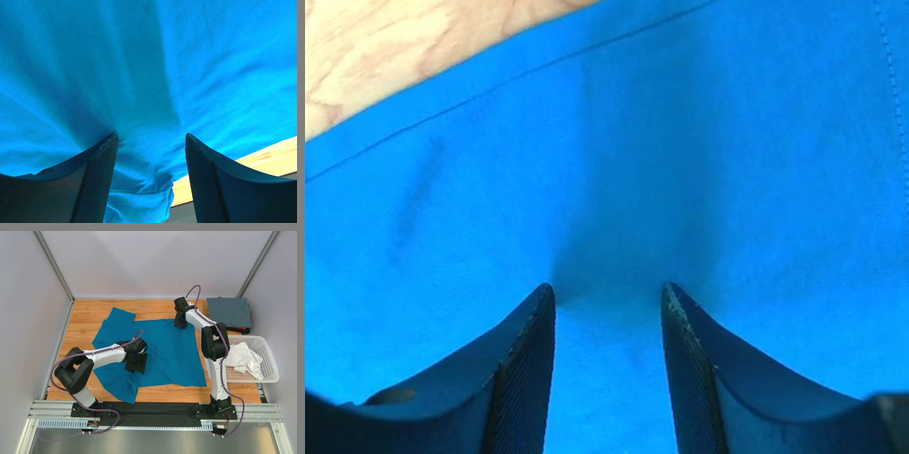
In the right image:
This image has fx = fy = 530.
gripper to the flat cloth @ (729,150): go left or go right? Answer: Right.
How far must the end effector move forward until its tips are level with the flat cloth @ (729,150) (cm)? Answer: 2.1cm.
